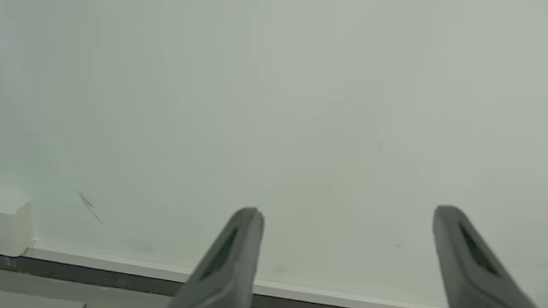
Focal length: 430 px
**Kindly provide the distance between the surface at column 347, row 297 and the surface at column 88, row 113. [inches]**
Roughly 21.5 inches

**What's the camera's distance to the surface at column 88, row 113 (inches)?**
Roughly 28.1 inches

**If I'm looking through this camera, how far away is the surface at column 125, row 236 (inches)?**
Roughly 31.5 inches

